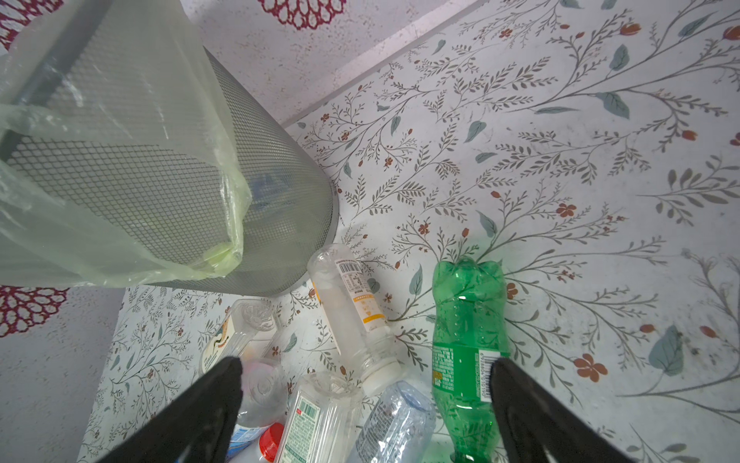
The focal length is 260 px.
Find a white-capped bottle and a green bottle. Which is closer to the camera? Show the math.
White-capped bottle: pixel (355, 317), depth ≈ 25.6 cm
Green bottle: pixel (468, 286), depth ≈ 21.2 cm
Depths: 21.2 < 25.6
Closer: green bottle
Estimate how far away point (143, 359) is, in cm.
49.5
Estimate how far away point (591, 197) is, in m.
0.241
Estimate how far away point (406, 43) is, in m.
0.453
